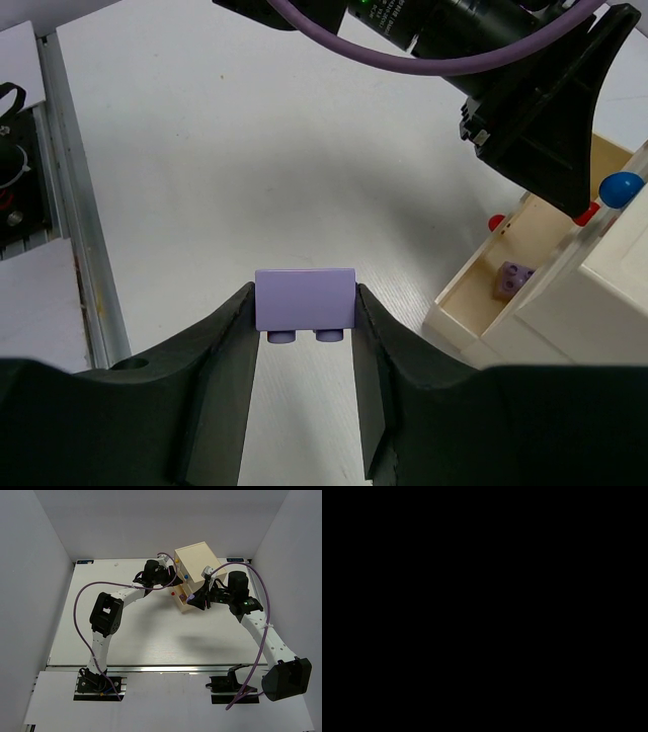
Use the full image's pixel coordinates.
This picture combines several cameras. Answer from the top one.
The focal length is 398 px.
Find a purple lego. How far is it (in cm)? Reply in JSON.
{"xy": [304, 300], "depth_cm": 12.8}
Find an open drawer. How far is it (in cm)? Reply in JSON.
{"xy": [507, 289], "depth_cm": 35.7}
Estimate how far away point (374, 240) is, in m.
0.421
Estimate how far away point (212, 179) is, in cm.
47.7
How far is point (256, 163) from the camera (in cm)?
47.8
